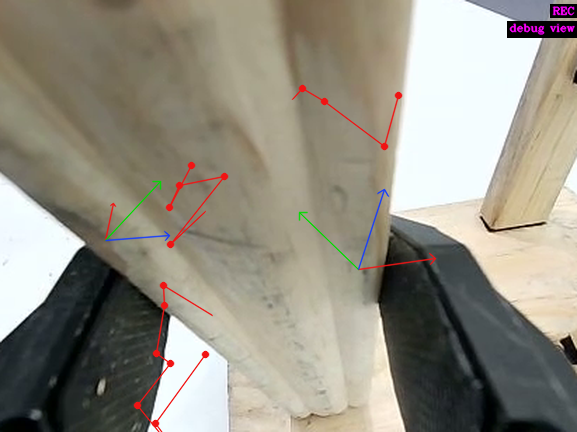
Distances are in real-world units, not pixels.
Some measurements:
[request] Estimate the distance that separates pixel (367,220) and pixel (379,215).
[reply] around 0.2 cm
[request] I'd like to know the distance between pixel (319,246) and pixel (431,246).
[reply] around 2.1 cm
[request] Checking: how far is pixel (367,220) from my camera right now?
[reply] around 6.4 cm
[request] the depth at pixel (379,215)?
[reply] around 6.4 cm
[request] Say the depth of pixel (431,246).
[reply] around 7.2 cm
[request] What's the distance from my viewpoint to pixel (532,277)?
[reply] around 24.9 cm
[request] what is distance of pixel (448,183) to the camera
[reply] around 34.7 cm
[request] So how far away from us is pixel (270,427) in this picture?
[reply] around 20.1 cm
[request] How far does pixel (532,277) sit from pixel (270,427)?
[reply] around 16.8 cm
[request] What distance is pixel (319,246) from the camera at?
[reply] around 6.5 cm
